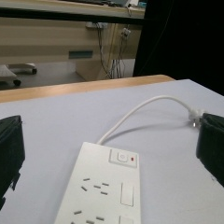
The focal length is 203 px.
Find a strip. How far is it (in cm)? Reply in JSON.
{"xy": [106, 191], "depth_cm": 23.1}
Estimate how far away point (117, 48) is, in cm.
171.6
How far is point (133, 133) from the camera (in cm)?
37.7
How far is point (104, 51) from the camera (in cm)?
167.8
